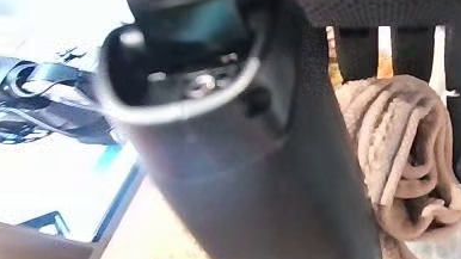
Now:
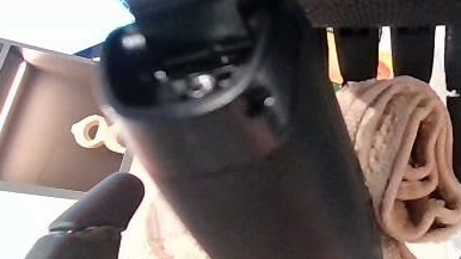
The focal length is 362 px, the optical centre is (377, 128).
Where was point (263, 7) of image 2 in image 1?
on the gripper
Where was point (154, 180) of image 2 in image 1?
on the gripper
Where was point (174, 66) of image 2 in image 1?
on the gripper
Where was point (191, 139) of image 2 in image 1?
on the gripper
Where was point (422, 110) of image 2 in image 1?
moved
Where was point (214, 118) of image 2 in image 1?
on the gripper
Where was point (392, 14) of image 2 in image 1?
on the gripper
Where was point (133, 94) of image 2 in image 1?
on the gripper
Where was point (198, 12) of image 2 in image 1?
on the gripper
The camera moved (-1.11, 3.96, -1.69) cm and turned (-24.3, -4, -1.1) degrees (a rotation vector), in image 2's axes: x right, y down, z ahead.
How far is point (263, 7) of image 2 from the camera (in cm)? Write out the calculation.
Same point in image 1: it moves with the camera, so can't triangulate
Estimated depth ≈ 5.7 cm
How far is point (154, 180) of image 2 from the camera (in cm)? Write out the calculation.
Same point in image 1: it moves with the camera, so can't triangulate
Estimated depth ≈ 6.2 cm
